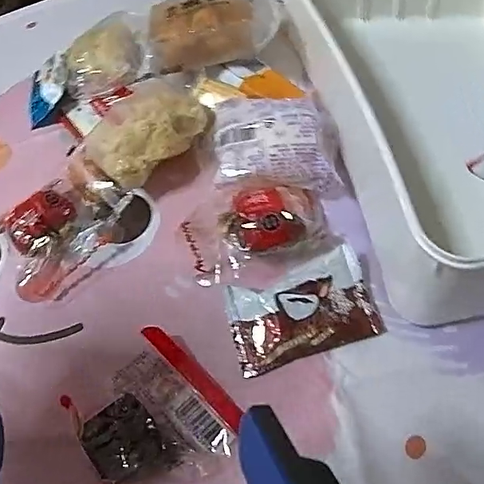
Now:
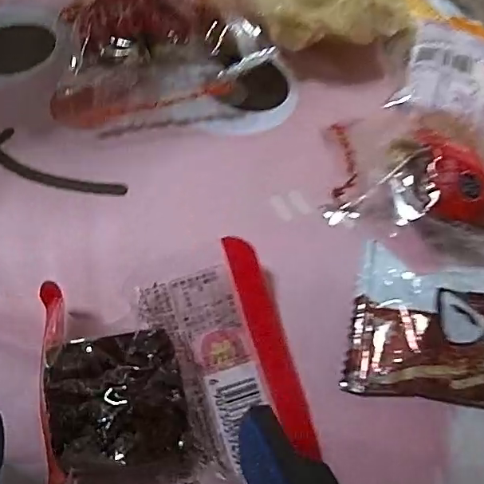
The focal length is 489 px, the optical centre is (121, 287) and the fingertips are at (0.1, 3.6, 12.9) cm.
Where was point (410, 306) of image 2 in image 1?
[261, 314]
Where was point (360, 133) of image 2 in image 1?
[201, 218]
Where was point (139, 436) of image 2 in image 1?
[140, 451]
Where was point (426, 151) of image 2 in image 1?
[236, 215]
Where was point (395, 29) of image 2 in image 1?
[201, 127]
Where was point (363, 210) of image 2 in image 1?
[219, 267]
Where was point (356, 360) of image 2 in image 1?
[246, 358]
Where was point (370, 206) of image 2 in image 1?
[221, 264]
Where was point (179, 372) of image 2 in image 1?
[146, 411]
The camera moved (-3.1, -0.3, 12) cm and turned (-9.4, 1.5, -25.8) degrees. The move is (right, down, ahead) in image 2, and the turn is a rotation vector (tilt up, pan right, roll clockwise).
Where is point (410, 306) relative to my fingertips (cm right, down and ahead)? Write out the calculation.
Same point in image 1: (261, 314)
Lens distortion: too large to triangulate
Depth ≈ 14.3 cm
Right of the camera ≈ 9.7 cm
Down from the camera ≈ 0.6 cm
Offset = (right, down, depth) - fingertips = (9.7, 0.6, 14.3) - (0.1, 3.6, 12.9) = (9.6, -3.0, 1.4) cm
Is that point where the fingertips would close? no
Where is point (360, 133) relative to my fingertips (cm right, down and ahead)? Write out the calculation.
Same point in image 1: (201, 218)
Lens distortion: too large to triangulate
Depth ≈ 16.8 cm
Right of the camera ≈ 9.4 cm
Down from the camera ≈ -6.0 cm
Offset = (right, down, depth) - fingertips = (9.4, -6.0, 16.8) - (0.1, 3.6, 12.9) = (9.3, -9.6, 3.9) cm
Is that point where the fingertips would close? no
